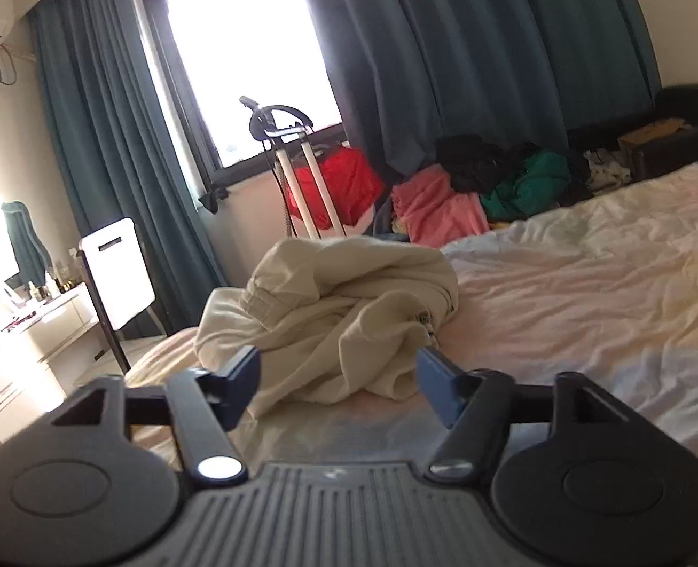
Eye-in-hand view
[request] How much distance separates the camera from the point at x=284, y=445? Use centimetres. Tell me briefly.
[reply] The range from the camera to the point at x=284, y=445 is 41.3 cm.
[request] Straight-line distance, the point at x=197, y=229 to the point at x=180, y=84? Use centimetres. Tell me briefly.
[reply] As the crow flies, the point at x=197, y=229 to the point at x=180, y=84 is 76.2 cm.
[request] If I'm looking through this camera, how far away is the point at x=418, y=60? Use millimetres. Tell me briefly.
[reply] From the viewpoint of this photo, the point at x=418, y=60 is 1438 mm away.
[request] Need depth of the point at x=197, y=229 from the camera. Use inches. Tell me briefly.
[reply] Relative to the camera, the point at x=197, y=229 sits at a depth of 69.8 in.
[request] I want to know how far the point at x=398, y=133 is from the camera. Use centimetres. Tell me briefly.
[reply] The estimated depth of the point at x=398, y=133 from the camera is 155.4 cm.
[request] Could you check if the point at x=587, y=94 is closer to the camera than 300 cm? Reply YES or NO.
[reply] YES
